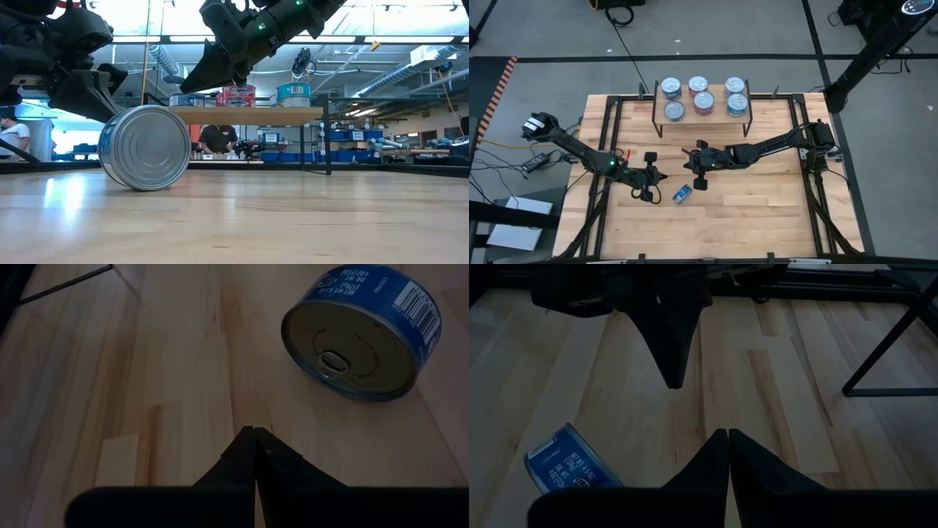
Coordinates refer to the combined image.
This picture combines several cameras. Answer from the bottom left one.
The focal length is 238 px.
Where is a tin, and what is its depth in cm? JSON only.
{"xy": [362, 331], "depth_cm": 12.2}
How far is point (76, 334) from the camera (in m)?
0.323
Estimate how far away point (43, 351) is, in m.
0.329
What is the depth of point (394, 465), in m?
0.152
